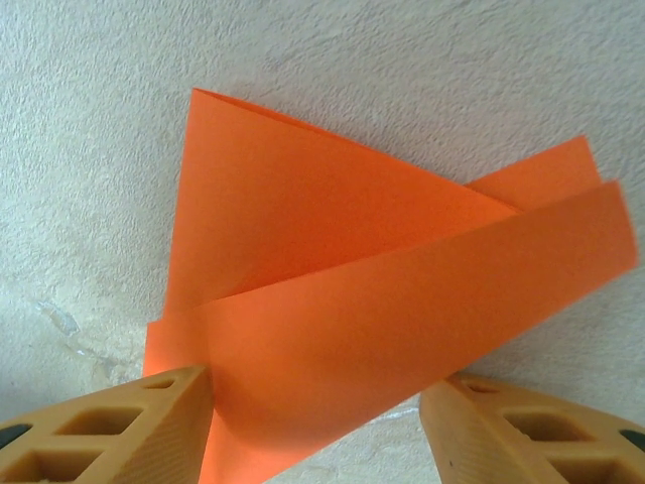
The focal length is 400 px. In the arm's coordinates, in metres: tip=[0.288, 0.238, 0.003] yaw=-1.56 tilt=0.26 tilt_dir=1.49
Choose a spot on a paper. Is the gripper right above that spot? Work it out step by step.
Paper: pixel (341, 276)
Spot straight below the gripper: (323, 382)
Error right in the image: about 0.005 m
Error up in the image: about 0.034 m
Image right, in the arm's axes = (cos(yaw), sin(yaw)) = (cos(-1.56), sin(-1.56)) = (0.011, -1.000)
Image up, in the arm's axes = (-sin(yaw), cos(yaw)) = (1.000, 0.011)
Move = error right * image right + error up * image up = 0.005 * (0.011, -1.000) + 0.034 * (1.000, 0.011) = (0.034, -0.005) m
Target = tip + move = (0.288, 0.238) + (0.034, -0.005) = (0.322, 0.233) m
Distance to move = sqrt(0.034^2 + (-0.005)^2) = 0.034 m
Lined up (within 0.02 m)? 0.034 >= 0.02, so no
